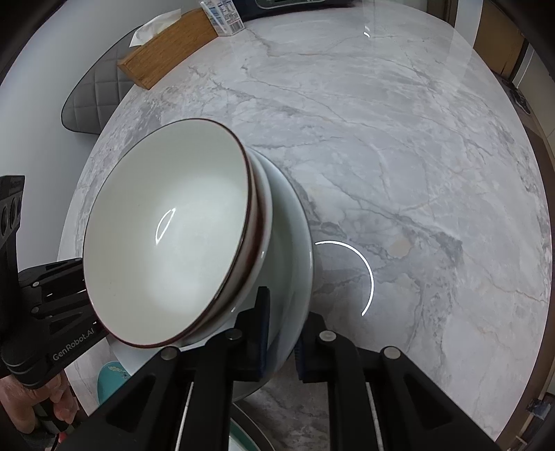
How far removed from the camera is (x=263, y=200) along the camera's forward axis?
3.25 inches

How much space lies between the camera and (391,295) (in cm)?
12.9

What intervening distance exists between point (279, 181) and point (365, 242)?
7.7 centimetres

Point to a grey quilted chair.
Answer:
(93, 97)

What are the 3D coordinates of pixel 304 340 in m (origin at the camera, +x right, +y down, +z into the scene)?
(0.010, 0.040, 0.078)

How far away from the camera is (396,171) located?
0.14 m

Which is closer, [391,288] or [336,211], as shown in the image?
[391,288]

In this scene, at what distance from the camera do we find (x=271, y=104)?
18.9cm

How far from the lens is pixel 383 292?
5.13 inches

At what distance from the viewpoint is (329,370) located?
0.07 meters

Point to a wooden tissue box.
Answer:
[170,48]

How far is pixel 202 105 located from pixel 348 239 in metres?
0.24

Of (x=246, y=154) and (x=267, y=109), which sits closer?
(x=246, y=154)

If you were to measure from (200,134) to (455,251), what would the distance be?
0.19 meters

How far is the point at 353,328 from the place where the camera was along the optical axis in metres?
0.13

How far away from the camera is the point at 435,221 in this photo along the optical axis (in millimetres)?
130

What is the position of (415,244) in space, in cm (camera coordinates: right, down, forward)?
(9.9, 0.2, 13.1)

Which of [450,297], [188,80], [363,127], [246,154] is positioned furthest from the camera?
[188,80]

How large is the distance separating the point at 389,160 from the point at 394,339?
137mm

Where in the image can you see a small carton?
(222,17)
